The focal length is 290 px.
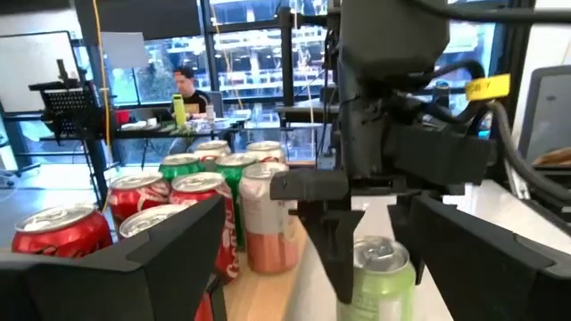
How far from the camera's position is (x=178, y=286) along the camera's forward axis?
67 millimetres

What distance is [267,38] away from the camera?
2.890 metres

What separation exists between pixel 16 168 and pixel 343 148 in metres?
4.306

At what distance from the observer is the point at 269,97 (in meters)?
3.037

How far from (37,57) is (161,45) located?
3.787 feet

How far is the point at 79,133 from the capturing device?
2521mm

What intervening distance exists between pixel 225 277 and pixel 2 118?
3.936m

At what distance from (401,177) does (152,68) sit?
3.313 meters

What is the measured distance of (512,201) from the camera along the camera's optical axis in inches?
22.89

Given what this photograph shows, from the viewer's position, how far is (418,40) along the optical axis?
0.166 m

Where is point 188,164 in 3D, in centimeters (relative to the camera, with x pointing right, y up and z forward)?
(-13.8, -0.2, 40.1)

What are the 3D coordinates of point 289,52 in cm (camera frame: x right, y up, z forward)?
(0.8, 47.1, 122.1)

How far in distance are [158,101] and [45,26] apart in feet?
3.767

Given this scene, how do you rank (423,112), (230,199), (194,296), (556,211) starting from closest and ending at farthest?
(194,296), (423,112), (230,199), (556,211)

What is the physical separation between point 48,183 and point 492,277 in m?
4.237

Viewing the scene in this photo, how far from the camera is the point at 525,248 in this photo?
66mm

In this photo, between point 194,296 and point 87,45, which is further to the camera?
point 87,45

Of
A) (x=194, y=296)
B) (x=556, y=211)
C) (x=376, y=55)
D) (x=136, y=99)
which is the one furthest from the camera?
(x=136, y=99)

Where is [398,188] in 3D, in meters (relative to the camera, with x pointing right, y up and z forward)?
(0.086, -0.020, 0.225)

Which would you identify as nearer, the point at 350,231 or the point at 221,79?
the point at 350,231

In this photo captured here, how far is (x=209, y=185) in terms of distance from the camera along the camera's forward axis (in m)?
0.306

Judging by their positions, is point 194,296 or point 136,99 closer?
point 194,296

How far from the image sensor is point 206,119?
2574mm
